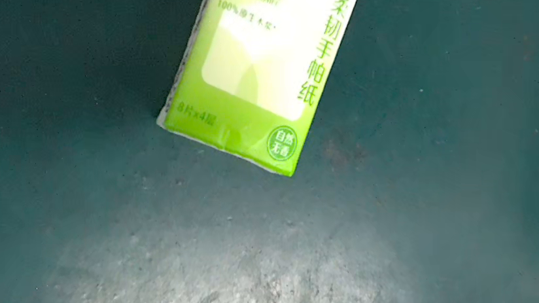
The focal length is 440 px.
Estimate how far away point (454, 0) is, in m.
0.202
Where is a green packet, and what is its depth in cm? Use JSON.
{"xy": [269, 25], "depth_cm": 15.2}
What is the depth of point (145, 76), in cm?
16.8
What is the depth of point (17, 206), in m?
0.159
